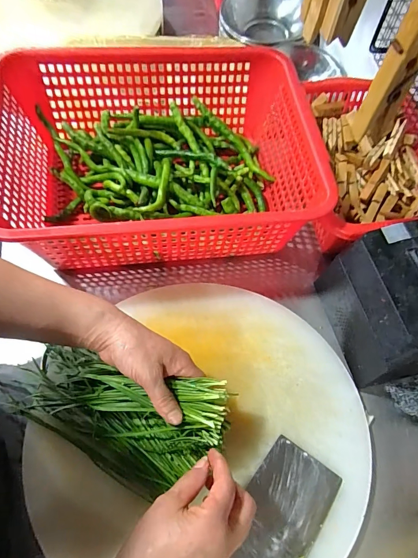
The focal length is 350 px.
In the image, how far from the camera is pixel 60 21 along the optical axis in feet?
2.91

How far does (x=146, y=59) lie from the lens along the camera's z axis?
53.8 cm

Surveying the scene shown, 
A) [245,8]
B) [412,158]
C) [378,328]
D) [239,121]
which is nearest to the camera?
[378,328]

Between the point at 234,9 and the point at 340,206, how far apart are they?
0.59 m

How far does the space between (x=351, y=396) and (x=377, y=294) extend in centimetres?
12.5

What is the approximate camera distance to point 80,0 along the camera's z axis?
0.90 m

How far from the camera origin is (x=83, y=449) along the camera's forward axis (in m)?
0.34

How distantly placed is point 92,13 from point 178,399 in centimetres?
90.3

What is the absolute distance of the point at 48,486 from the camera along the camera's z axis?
0.33m

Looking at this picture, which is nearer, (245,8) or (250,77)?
(250,77)

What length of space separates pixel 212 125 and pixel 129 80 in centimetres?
13.0

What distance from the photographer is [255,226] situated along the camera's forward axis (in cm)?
42.4

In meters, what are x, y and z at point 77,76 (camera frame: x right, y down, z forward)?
(-0.178, -0.260, 0.539)

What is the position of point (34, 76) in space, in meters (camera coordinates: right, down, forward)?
(-0.233, -0.257, 0.533)

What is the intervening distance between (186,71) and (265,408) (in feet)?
1.56

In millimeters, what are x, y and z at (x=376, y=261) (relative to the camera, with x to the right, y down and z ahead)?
(177, -13, 380)

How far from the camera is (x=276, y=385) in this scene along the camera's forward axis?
389mm

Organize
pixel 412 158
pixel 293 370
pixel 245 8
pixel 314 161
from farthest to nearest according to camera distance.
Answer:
pixel 245 8 > pixel 412 158 > pixel 314 161 > pixel 293 370

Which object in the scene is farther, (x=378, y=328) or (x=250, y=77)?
(x=250, y=77)

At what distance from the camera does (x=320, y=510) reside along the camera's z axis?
12.59 inches

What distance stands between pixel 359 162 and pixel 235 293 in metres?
0.27

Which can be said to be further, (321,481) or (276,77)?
(276,77)

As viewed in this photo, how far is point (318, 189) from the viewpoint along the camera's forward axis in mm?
442
